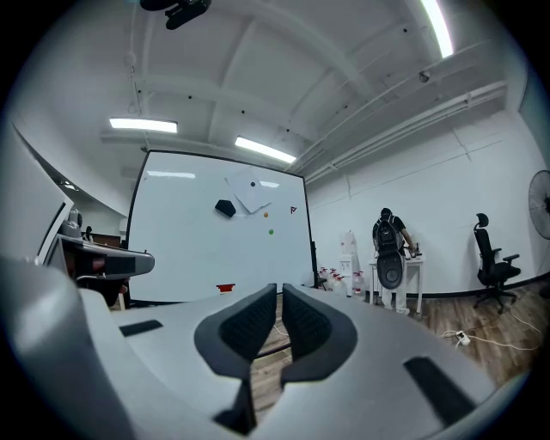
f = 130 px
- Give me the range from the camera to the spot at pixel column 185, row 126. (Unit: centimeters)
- 228.0 centimeters.
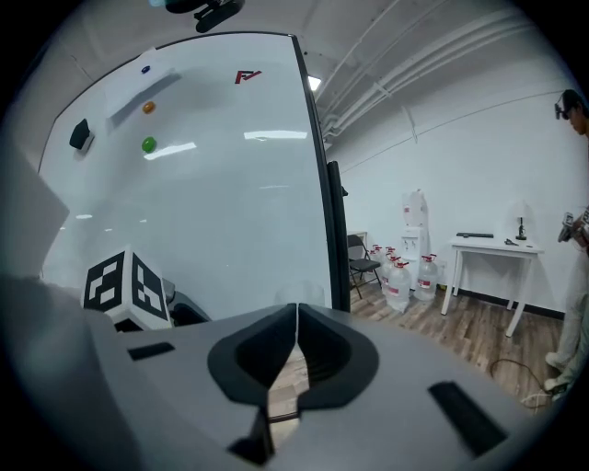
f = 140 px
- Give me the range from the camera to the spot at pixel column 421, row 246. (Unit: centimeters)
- 148.2 centimeters.
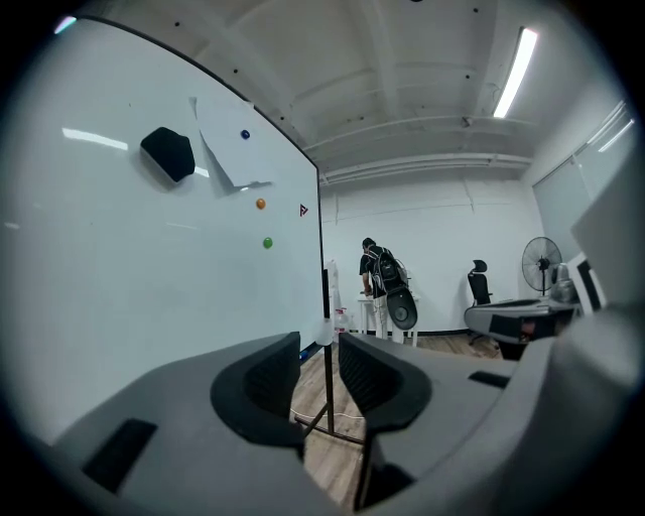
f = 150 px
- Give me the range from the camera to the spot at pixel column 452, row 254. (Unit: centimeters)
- 207.0 centimeters.
